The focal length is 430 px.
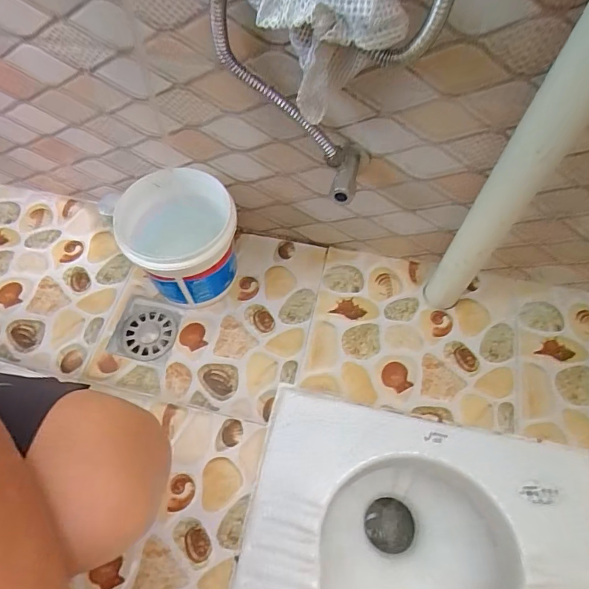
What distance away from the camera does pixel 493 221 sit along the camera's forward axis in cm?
48.5

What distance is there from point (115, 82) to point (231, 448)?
481 millimetres

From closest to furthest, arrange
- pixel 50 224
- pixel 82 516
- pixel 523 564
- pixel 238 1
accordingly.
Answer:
pixel 82 516
pixel 238 1
pixel 523 564
pixel 50 224

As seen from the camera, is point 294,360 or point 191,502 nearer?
point 191,502

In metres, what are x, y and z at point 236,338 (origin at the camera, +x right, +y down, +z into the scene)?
(-0.085, 0.064, 0.636)

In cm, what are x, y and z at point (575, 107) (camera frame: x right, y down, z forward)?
(24.2, -16.1, 37.2)

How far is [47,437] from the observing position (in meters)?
0.272

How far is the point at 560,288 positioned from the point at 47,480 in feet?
2.304

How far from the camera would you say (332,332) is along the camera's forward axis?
2.098 ft

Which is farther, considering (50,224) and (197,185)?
(50,224)

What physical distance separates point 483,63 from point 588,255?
1.131 ft

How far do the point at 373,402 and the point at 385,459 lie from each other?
7.4 cm

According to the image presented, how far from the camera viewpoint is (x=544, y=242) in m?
0.604

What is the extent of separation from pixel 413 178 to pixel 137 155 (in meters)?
0.394

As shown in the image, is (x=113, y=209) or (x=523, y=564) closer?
(x=523, y=564)

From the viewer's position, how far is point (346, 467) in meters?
0.551

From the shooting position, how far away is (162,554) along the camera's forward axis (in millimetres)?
508

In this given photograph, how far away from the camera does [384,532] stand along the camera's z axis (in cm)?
74.3

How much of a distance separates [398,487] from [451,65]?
1.914ft

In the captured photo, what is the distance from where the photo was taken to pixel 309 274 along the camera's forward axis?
68.7cm

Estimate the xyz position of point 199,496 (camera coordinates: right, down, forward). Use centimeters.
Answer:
(-11.8, 25.2, 53.8)

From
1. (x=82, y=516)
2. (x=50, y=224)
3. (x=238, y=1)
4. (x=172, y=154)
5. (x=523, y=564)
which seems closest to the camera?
(x=82, y=516)

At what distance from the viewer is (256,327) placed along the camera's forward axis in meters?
0.644
